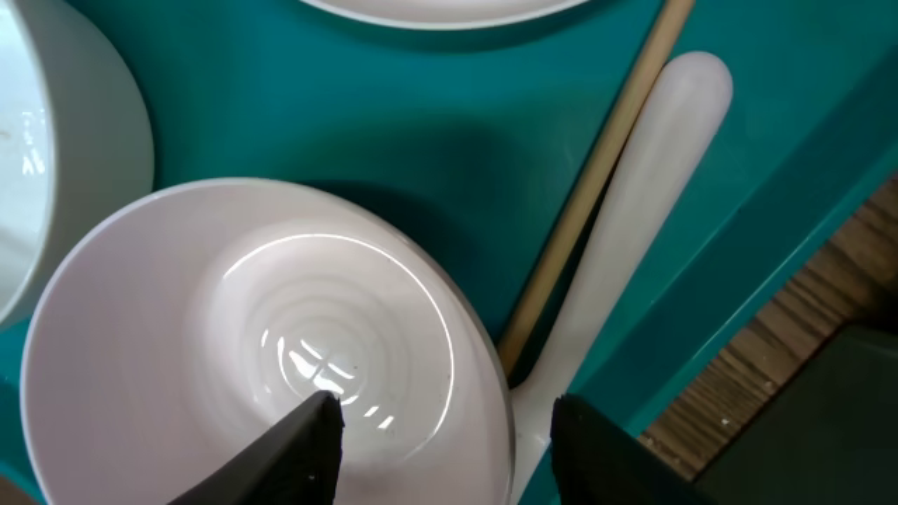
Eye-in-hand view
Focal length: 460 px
> If the thin wooden stick @ (587,188) slid straight away from the gripper, which way would it move across this image, left or right?
right
> Which side of the gripper, from the camera's view, would a correct description put the white plastic fork @ (646,211) on, left or right?
right
